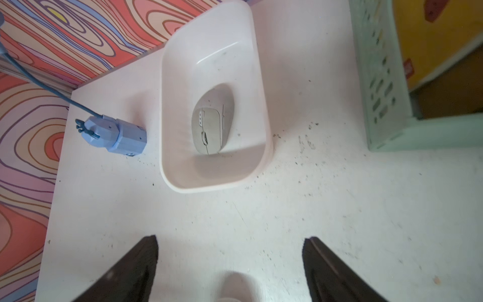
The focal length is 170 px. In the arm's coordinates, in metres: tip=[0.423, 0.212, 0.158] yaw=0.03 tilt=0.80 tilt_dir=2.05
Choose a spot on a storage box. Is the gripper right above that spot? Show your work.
Storage box: at (183, 167)
Going straight down, the gripper lands at: (280, 217)
Gap right in the picture ≈ -0.145 m
Gap up in the picture ≈ 0.066 m
Picture right, in the arm's axes = (cos(yaw), sin(yaw)) = (cos(0.03), sin(0.03)) = (1.000, 0.030)
Picture up, in the arm's axes = (-sin(yaw), cos(yaw)) = (-0.030, 1.000)
Move = gap right × picture right + gap up × picture up = -0.145 × (1.000, 0.030) + 0.066 × (-0.030, 1.000) = (-0.147, 0.062) m
New position = tip + move = (0.423, 0.212) + (-0.147, 0.062) = (0.276, 0.274) m
Length of the move = √((-0.147)² + 0.062²) = 0.160 m
Lined up (within 0.02 m)? 0.160 ≥ 0.02, so no
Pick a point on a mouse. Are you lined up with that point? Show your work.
Mouse: at (213, 123)
Going straight down, the gripper lands at: (280, 217)
Gap right in the picture ≈ -0.084 m
Gap up in the picture ≈ 0.124 m
Picture right, in the arm's axes = (cos(yaw), sin(yaw)) = (cos(0.03), sin(0.03)) = (1.000, 0.030)
Picture up, in the arm's axes = (-sin(yaw), cos(yaw)) = (-0.030, 1.000)
Move = gap right × picture right + gap up × picture up = -0.084 × (1.000, 0.030) + 0.124 × (-0.030, 1.000) = (-0.088, 0.121) m
New position = tip + move = (0.423, 0.212) + (-0.088, 0.121) = (0.335, 0.333) m
Length of the move = √((-0.088)² + 0.121²) = 0.150 m
Lined up (within 0.02 m)? 0.150 ≥ 0.02, so no
